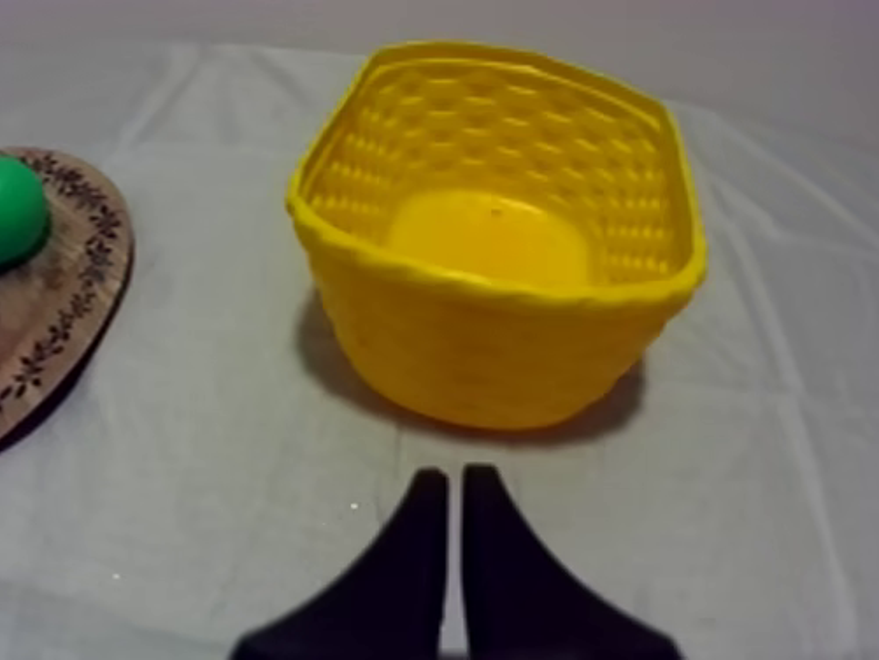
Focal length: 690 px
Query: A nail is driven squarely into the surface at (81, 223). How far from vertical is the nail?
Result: 8°
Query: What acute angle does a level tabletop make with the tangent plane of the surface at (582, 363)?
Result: 83°
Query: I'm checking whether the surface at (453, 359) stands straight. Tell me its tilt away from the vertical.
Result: 5°
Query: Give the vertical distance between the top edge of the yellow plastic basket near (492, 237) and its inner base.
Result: 10.3 cm
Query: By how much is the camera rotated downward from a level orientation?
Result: 46°
